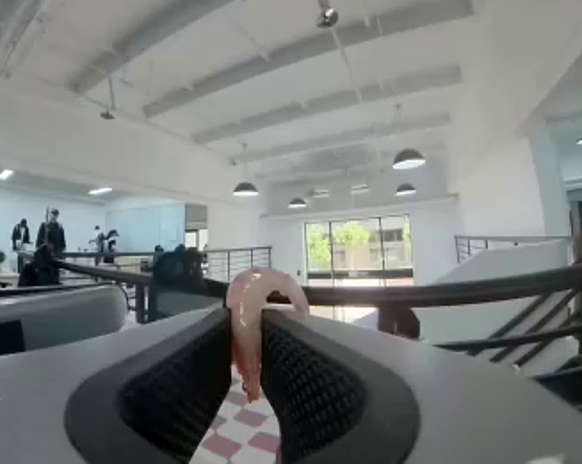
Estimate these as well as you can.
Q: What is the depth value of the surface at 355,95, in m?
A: 4.24 metres.
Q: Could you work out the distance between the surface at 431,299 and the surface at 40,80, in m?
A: 4.69 metres.
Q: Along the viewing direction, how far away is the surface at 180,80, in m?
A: 3.48 metres.
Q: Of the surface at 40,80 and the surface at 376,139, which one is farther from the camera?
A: The surface at 376,139.
